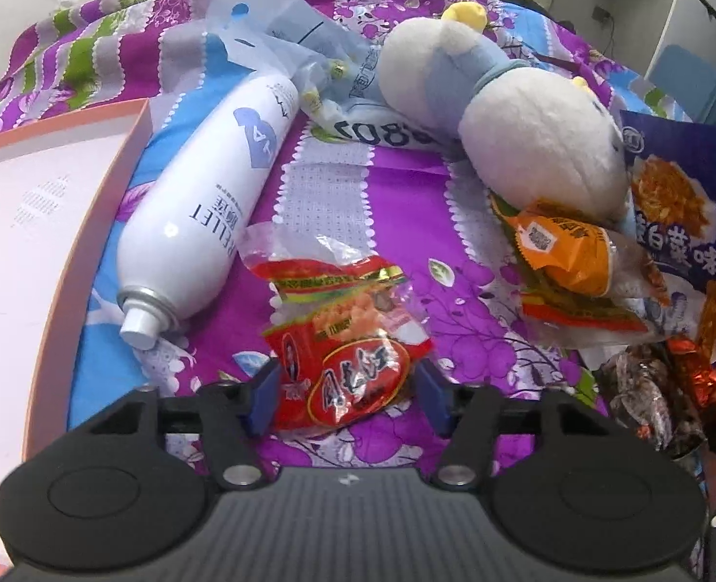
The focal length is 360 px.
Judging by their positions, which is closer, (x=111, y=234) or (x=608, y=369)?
(x=608, y=369)

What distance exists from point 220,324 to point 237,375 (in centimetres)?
2.9

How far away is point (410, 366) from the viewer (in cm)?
14.7

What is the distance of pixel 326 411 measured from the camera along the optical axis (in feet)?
0.460

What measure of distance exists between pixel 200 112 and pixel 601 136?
32.5 cm

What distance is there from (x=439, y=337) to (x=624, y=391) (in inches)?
4.56

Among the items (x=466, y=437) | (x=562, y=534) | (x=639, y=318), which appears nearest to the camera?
(x=562, y=534)

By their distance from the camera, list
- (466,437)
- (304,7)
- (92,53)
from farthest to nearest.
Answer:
(92,53)
(304,7)
(466,437)

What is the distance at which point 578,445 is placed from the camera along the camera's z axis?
63 millimetres

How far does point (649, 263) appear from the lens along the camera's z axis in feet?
0.507

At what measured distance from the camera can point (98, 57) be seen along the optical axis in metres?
0.300

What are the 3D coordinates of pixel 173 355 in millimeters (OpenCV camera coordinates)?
(-78, 28, 139)

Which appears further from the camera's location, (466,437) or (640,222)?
(640,222)

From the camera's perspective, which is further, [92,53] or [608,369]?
[92,53]

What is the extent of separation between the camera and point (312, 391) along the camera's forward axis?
14.3cm

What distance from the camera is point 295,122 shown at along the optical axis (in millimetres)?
280

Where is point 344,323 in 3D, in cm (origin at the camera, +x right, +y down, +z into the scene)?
(-0.6, 1.3, 14.7)

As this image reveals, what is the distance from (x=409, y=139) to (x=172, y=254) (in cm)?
22.9

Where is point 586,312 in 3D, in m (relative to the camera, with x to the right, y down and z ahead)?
(0.132, 0.013, 0.181)

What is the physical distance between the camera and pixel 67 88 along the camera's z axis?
0.317 metres

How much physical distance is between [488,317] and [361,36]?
0.318 m

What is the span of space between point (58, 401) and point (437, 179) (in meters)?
0.281

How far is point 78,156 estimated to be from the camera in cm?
23.1
